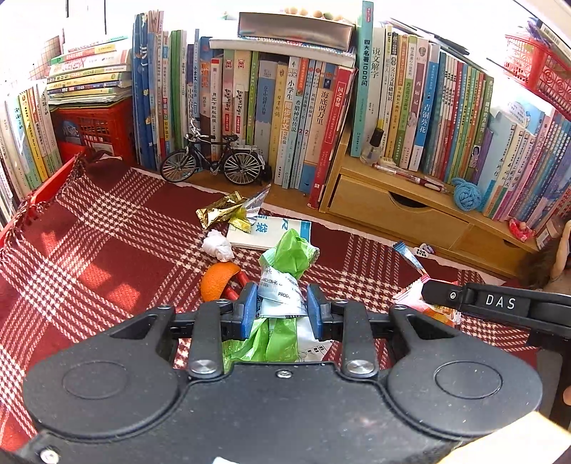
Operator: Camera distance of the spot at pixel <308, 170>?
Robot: 17.3 in.
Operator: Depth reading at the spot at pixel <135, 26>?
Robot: 10.5 in.
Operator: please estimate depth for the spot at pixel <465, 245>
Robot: 15.5 in.
